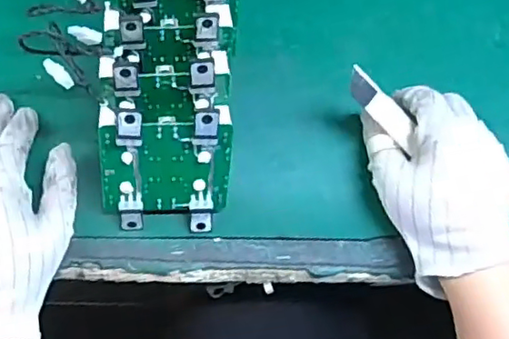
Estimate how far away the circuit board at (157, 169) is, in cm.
39.2
